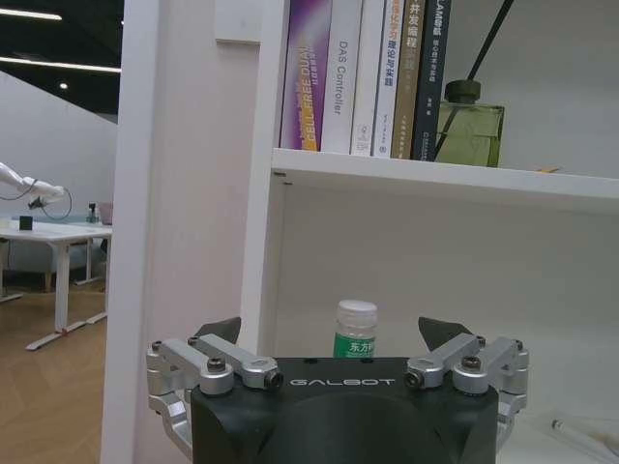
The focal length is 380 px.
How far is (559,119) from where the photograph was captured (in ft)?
1.882

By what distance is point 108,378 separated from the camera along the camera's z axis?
1.947 feet

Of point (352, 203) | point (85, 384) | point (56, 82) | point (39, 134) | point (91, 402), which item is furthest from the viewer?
point (56, 82)

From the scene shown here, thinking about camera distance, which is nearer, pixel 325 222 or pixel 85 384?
pixel 325 222

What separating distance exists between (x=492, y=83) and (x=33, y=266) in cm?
414.9

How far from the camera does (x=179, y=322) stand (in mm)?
603

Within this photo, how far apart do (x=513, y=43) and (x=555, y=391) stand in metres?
0.545

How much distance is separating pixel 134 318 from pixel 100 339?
2.407m

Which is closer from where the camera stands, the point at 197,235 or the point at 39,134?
the point at 197,235

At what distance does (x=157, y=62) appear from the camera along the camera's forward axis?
0.567 metres

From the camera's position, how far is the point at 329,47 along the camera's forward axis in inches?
15.32

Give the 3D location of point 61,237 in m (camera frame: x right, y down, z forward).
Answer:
(-1.669, 0.002, 2.558)

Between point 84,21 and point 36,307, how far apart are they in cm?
403.2

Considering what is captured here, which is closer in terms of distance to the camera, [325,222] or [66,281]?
[325,222]

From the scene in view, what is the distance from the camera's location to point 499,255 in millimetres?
584

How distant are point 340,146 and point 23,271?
13.798 ft

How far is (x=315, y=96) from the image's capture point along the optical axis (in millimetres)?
393

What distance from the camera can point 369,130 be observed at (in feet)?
1.276

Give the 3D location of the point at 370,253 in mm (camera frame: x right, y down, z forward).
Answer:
(93, 25, 582)

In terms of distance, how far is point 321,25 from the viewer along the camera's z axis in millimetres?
387

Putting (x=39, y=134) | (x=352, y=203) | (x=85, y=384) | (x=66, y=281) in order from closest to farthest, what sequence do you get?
(x=352, y=203)
(x=85, y=384)
(x=66, y=281)
(x=39, y=134)

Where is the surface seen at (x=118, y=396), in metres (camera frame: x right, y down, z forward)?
(-0.300, 0.251, 0.596)
